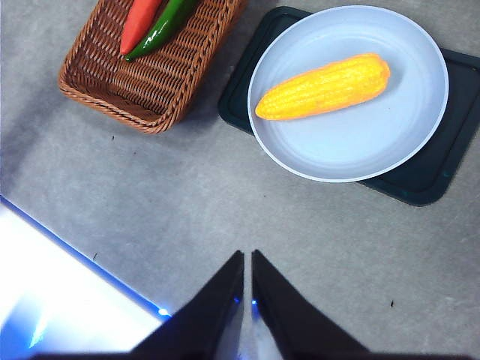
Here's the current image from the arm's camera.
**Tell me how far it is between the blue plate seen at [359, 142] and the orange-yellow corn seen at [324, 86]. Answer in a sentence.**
The segment joining the blue plate seen at [359, 142] and the orange-yellow corn seen at [324, 86] has a length of 2.8 inches.

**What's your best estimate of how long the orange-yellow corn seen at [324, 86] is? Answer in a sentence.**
A ruler laid along the orange-yellow corn seen at [324, 86] would read about 5.4 inches.

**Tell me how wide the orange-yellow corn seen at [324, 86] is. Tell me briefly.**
The orange-yellow corn seen at [324, 86] is roughly 1.7 inches across.

